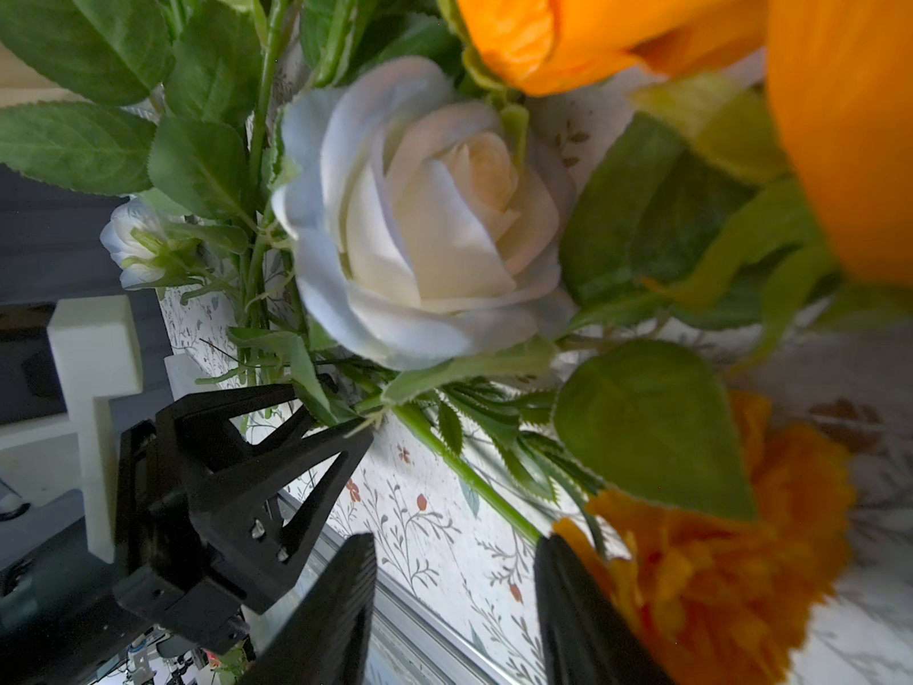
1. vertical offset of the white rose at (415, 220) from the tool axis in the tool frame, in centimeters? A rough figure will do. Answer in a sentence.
The up/down offset of the white rose at (415, 220) from the tool axis, in the gripper's frame, is 7 cm up.
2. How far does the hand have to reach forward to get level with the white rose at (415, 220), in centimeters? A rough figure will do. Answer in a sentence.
Ignoring sideways offset, the white rose at (415, 220) is ahead of the fingertips along the tool axis by 2 cm.
